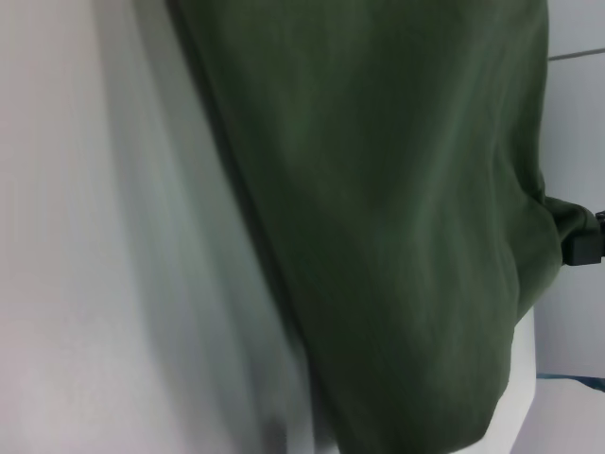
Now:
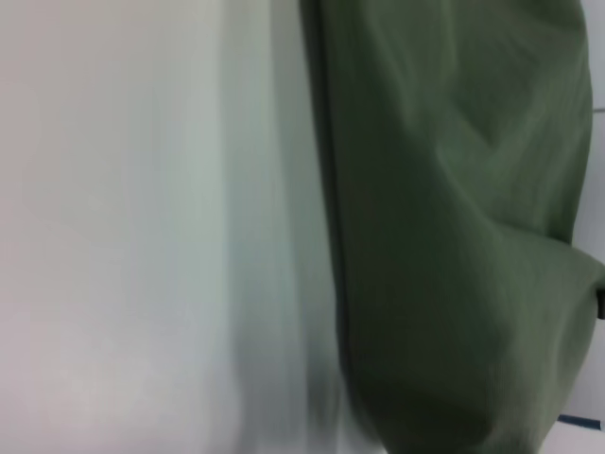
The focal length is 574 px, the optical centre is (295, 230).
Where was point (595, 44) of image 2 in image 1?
out of view
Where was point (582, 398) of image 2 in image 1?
[567, 360]
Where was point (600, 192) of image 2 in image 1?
[569, 145]
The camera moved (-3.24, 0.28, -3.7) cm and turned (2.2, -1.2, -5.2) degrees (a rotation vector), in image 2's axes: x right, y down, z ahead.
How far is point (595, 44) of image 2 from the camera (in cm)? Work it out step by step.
Same point in image 1: out of view, so can't triangulate
Depth ≈ 69.5 cm
